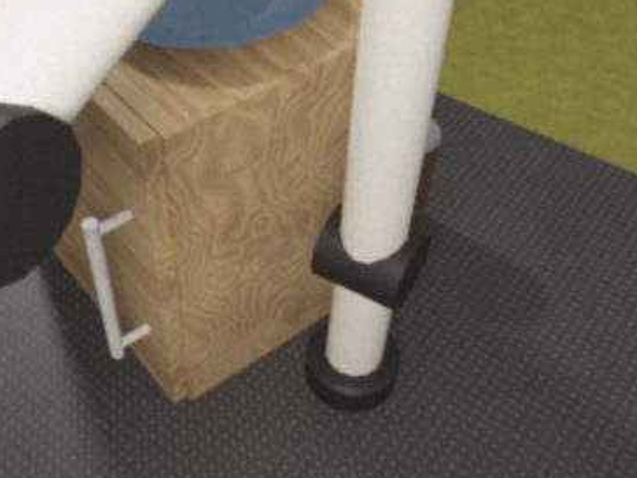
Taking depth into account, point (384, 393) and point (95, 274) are 27.1cm apart.
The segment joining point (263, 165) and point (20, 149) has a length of 32.3cm.
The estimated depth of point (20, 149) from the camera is 23.2cm.
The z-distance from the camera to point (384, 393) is 68.1cm.
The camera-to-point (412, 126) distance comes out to 47.5cm.
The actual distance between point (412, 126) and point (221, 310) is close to 23.5cm.
